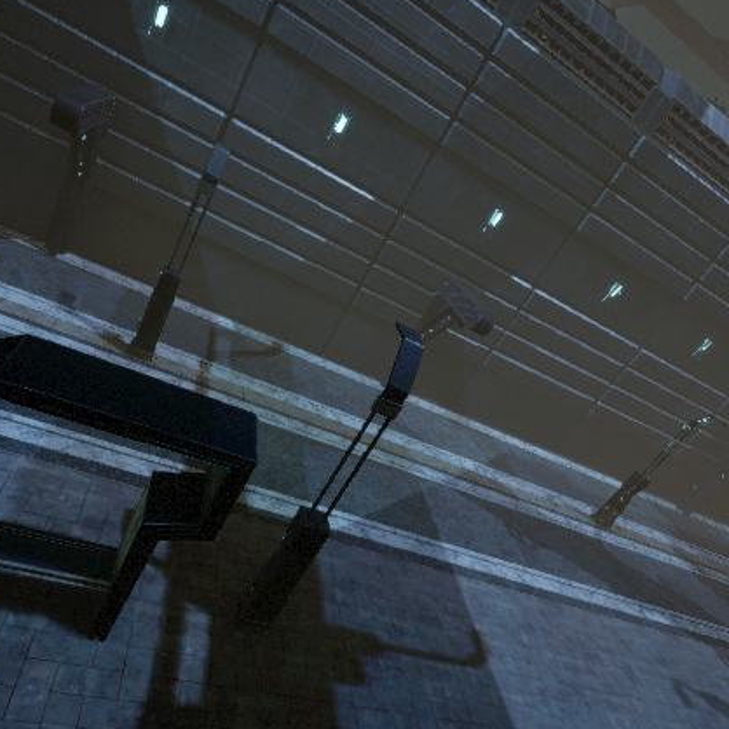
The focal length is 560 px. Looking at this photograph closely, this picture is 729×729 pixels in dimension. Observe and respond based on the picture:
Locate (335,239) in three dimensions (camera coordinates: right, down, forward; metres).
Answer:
(-0.97, -4.11, 19.03)

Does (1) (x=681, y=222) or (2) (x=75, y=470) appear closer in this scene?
(2) (x=75, y=470)

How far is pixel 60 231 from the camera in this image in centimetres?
1670

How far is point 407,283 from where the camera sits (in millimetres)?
20131

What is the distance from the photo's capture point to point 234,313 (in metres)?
19.8

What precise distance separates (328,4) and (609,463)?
22.0 metres

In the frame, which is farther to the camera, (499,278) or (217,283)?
(499,278)

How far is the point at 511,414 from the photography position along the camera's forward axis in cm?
2400

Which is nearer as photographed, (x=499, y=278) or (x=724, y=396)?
(x=499, y=278)

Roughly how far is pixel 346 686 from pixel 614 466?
21338mm

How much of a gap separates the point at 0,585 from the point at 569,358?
67.5 feet

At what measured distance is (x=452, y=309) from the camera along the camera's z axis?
1921cm

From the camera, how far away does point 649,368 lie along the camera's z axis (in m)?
23.8

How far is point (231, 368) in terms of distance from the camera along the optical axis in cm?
1671

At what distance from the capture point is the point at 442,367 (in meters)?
22.3

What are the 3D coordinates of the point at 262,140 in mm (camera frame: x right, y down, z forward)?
(-3063, -6643, 17201)

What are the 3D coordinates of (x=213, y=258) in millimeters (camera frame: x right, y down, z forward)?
(-5008, -3428, 18779)

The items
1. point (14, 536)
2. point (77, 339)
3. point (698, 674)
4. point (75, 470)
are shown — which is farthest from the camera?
point (698, 674)

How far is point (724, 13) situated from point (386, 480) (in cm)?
3006

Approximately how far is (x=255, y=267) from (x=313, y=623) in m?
12.5

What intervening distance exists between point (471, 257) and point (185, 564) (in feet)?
47.5

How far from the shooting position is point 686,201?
20.6 meters

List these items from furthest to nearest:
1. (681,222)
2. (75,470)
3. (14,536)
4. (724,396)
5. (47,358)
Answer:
(724,396), (681,222), (75,470), (14,536), (47,358)
